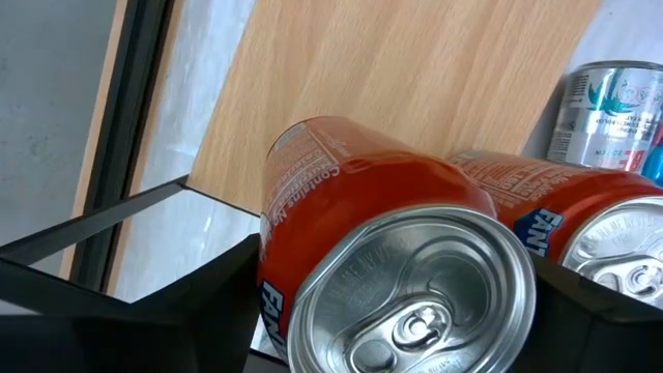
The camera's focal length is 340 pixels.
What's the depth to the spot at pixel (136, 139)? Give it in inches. ~9.8 inches
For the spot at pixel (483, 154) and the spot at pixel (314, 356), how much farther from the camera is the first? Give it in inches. ~4.9 inches
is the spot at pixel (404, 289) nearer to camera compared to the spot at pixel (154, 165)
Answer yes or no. Yes
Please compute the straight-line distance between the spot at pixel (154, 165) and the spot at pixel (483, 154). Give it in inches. ~9.3 inches
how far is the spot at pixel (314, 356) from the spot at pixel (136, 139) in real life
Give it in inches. ~9.4 inches
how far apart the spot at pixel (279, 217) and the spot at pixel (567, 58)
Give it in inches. ~9.1 inches
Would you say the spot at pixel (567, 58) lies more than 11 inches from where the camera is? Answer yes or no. No
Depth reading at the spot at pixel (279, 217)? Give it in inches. ~3.3 inches
